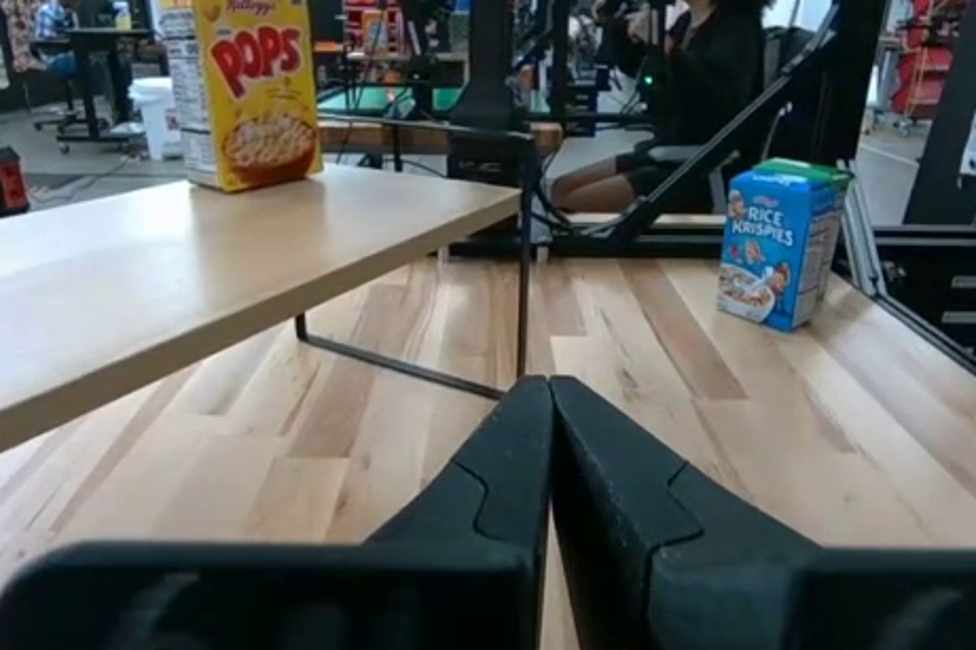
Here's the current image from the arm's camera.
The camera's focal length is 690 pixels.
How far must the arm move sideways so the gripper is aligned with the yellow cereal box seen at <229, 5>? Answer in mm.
left by 153 mm

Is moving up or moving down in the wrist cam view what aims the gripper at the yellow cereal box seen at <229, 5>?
up

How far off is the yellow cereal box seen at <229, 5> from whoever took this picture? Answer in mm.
370 mm

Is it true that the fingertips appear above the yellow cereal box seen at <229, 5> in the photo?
no

